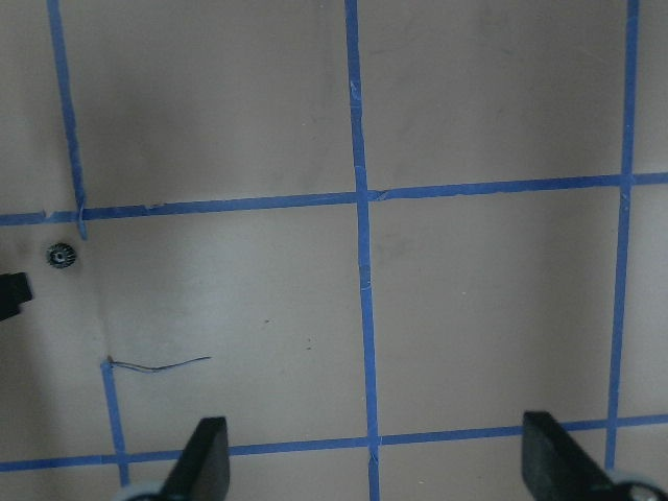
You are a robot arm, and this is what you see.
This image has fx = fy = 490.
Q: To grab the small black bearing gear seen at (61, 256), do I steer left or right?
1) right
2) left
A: 2)
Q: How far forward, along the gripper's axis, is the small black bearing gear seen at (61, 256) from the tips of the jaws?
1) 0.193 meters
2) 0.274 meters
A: 2)
